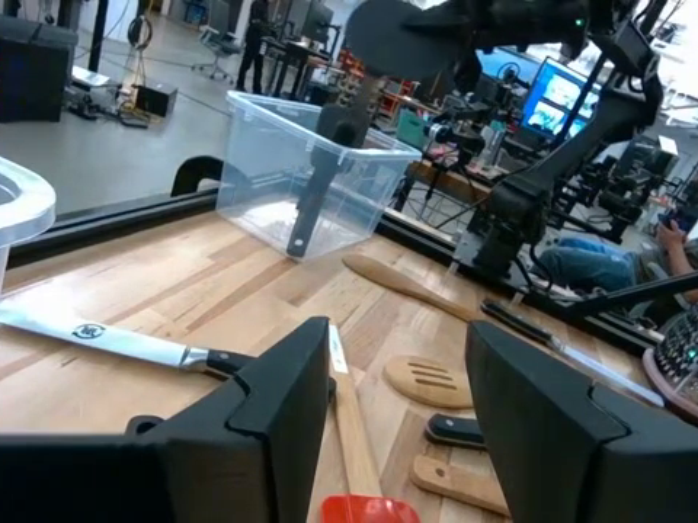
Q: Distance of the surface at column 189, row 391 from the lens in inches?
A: 12.2 in
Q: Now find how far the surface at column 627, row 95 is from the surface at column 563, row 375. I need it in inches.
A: 31.4 in
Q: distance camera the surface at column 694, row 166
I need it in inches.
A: 172.4 in
